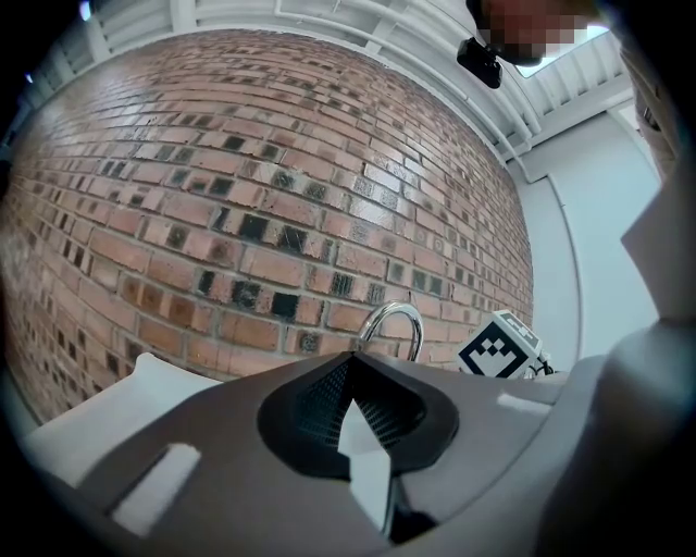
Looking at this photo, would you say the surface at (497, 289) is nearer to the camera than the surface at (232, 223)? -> No.
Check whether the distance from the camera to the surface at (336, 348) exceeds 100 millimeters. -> Yes.
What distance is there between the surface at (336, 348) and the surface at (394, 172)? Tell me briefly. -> Around 481 millimeters.
